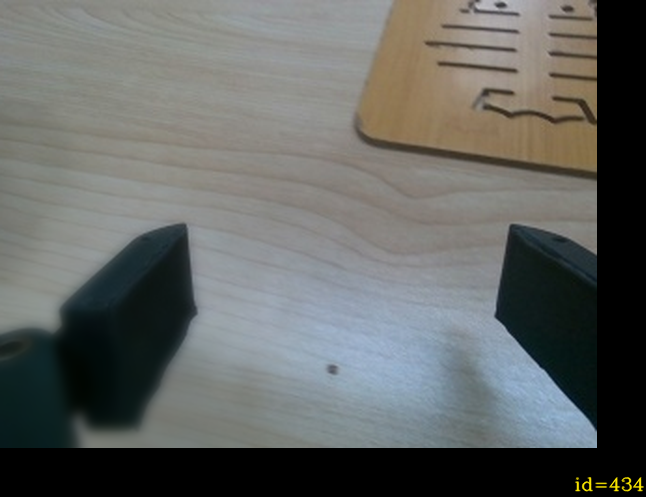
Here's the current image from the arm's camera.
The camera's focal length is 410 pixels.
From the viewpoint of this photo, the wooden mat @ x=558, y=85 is 168 mm away.
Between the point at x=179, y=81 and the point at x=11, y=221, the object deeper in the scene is the point at x=179, y=81.
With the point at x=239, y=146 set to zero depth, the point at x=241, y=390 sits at -55 mm.
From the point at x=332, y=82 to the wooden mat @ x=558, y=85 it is 97 mm.
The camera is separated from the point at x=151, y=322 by 75 mm.
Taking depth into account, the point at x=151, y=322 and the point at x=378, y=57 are 167 mm apart.
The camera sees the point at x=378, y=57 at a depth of 194 mm.
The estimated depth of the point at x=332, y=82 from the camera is 191 mm.
